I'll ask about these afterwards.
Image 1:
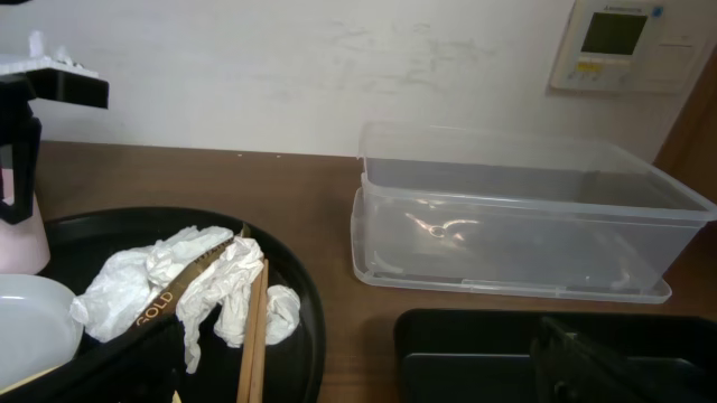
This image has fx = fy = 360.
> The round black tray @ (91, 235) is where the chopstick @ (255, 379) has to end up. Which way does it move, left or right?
Left
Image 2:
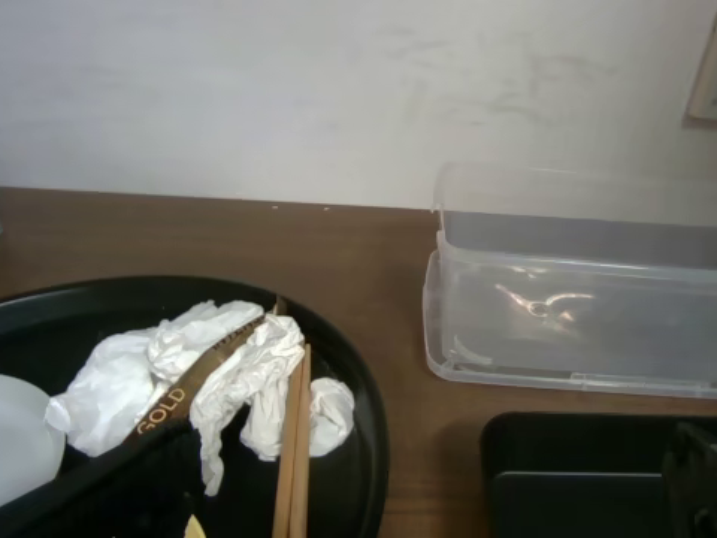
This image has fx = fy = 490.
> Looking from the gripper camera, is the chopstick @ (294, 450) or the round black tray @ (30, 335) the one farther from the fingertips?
The round black tray
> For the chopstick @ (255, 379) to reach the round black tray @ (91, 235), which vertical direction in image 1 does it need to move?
Up
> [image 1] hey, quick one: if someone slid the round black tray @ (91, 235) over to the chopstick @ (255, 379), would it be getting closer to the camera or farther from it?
Closer
